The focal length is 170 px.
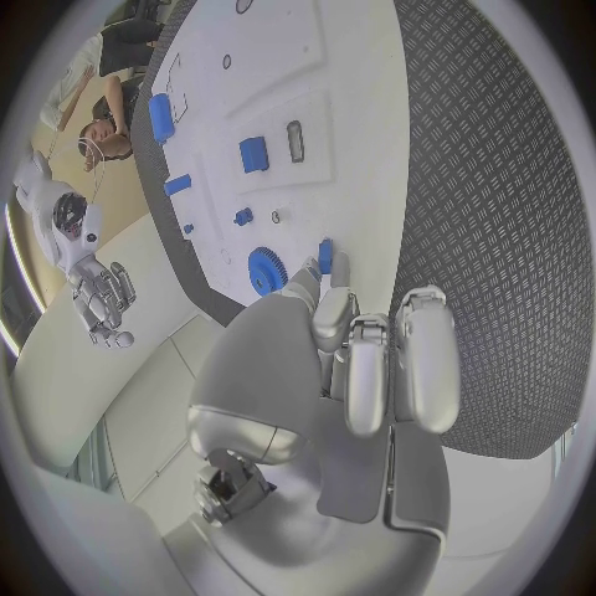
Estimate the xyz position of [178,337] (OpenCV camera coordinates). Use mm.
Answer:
(-1109, 269, 1288)

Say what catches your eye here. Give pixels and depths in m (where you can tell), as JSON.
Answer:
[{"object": "gear", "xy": [265, 268], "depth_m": 0.191}, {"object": "peg", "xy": [327, 257]}]

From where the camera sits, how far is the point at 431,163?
71 millimetres

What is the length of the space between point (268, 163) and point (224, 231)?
120mm

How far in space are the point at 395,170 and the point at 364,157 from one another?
2.1 centimetres

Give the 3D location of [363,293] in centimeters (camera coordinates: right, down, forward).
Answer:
(5.9, -0.5, 15.3)

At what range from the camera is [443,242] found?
87 mm

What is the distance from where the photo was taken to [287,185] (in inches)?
5.12

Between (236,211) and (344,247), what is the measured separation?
0.130 metres

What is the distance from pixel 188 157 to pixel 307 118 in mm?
198

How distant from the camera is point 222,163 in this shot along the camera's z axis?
15.2 centimetres

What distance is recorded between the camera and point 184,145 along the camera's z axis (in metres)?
0.172

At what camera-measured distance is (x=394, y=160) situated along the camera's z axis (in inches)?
3.19

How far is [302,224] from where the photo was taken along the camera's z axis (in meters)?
0.145

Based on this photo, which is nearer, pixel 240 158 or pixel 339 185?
pixel 339 185

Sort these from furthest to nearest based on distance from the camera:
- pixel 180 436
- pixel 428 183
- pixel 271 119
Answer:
pixel 180 436, pixel 271 119, pixel 428 183

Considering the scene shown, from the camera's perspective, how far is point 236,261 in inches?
9.32

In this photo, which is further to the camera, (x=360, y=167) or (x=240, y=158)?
(x=240, y=158)
